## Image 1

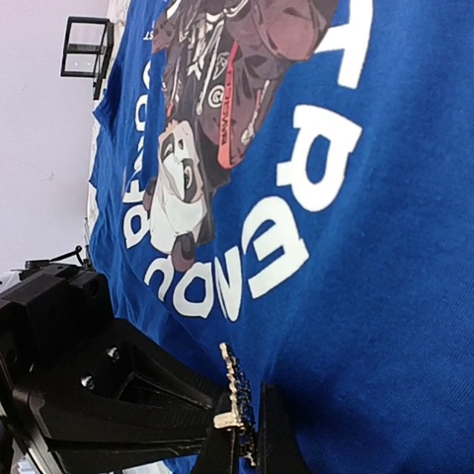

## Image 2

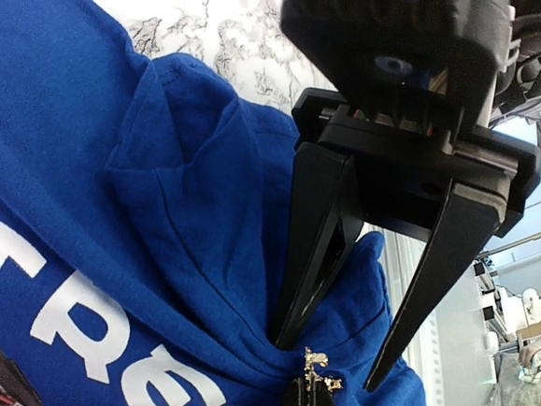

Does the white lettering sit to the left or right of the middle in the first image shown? Right.
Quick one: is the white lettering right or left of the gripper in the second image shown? Left.
